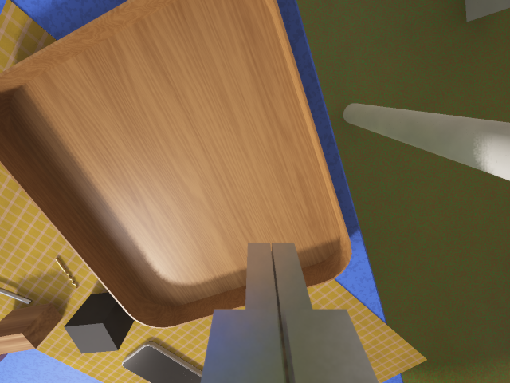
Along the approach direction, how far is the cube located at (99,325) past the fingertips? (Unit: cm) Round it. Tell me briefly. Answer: 9cm more.
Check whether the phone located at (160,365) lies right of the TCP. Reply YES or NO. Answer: NO
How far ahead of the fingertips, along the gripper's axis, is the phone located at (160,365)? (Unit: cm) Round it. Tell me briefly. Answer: Roughly 13cm.
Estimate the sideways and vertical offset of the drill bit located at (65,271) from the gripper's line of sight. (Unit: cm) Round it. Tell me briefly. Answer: Move 25cm left and 13cm down.
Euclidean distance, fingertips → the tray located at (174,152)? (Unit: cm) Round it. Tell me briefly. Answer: 16cm away.
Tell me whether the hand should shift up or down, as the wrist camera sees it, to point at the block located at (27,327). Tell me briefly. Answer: Down, in the image.
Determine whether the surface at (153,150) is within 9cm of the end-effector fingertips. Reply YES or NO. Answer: NO
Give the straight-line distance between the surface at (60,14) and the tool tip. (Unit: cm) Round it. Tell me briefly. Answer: About 27cm.
